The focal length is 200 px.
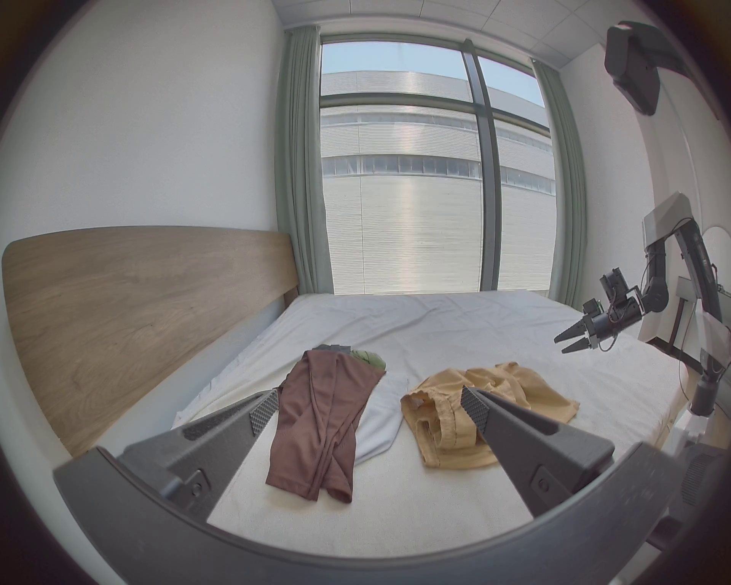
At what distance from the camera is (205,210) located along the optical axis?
59.5 cm

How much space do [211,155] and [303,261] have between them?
2.997ft

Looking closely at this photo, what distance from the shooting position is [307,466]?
0.262 meters

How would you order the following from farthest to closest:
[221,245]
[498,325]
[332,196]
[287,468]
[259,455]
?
[332,196] → [498,325] → [221,245] → [259,455] → [287,468]

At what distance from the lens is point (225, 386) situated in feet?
1.549

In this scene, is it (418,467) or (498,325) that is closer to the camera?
(418,467)

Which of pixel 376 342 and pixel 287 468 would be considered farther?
pixel 376 342

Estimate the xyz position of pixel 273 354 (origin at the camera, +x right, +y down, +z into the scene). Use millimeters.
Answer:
(-344, 229, 673)

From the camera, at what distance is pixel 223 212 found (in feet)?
2.332

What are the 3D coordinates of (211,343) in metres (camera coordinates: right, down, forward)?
(-0.522, 0.172, 0.548)

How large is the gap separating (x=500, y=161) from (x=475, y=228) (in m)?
0.645

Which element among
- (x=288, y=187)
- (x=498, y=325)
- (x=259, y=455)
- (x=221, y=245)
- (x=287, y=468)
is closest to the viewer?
(x=287, y=468)

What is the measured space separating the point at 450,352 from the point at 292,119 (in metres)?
1.761

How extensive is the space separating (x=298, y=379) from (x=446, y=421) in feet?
1.222

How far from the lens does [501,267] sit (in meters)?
1.508

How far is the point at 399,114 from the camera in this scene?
127.2 centimetres

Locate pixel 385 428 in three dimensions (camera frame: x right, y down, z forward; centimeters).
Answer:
(4.2, 29.5, 37.6)

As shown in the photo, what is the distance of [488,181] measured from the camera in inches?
54.17

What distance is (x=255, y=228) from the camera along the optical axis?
3.313 ft

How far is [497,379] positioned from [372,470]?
35.7 centimetres

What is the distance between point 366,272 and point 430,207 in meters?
0.733

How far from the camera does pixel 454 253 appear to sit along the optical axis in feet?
5.141

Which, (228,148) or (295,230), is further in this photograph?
(295,230)
